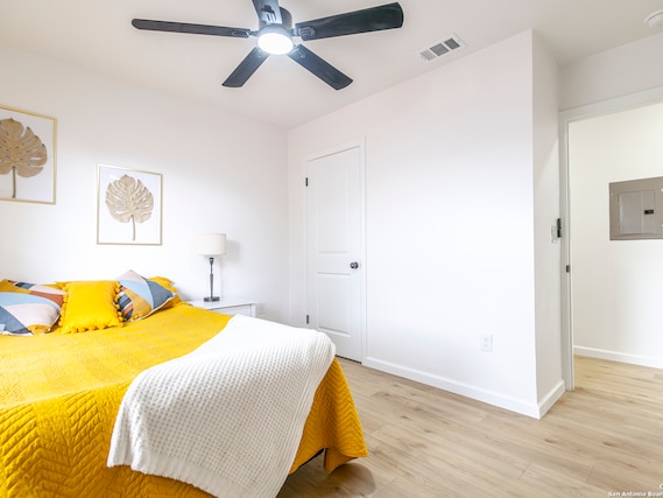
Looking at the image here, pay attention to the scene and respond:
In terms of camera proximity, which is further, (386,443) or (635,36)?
(635,36)

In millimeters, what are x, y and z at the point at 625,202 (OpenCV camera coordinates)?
(2828, -449, 3229)

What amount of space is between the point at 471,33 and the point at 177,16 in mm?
1840

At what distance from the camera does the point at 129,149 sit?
285 centimetres

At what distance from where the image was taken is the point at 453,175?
8.33 ft

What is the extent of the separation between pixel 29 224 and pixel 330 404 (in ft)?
8.02

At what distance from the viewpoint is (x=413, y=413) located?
86.9 inches

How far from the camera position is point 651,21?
203 centimetres

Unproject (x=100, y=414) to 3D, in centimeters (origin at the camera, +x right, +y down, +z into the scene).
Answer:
(-67, 48, 99)

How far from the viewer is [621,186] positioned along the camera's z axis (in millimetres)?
3249

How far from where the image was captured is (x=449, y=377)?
2.57 meters

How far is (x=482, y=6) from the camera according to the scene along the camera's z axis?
6.42ft

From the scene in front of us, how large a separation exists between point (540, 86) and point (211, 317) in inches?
105

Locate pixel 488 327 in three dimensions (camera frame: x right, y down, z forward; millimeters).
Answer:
(1095, 544, 2346)

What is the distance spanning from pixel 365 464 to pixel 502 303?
1353mm

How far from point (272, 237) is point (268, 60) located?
1.84m

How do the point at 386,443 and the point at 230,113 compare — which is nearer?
the point at 386,443

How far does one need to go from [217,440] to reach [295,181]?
10.2 feet

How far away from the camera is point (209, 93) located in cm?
304

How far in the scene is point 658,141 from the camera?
3.06 metres

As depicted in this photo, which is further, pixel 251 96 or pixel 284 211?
pixel 284 211

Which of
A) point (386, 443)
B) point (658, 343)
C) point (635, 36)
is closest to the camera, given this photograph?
point (386, 443)

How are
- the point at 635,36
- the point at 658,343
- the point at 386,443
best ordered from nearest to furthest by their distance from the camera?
the point at 386,443 < the point at 635,36 < the point at 658,343
